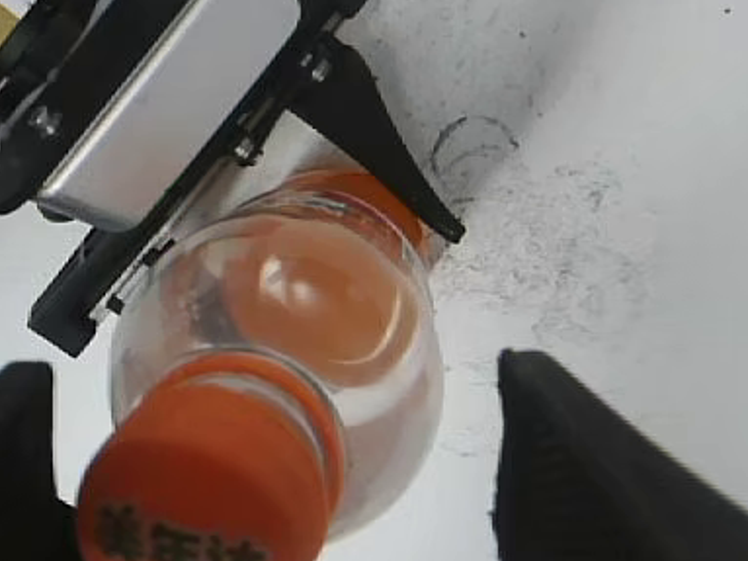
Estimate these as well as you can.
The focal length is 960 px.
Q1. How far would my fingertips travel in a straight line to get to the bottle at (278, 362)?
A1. 9 millimeters

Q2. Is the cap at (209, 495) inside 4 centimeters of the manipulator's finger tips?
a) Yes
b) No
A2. a

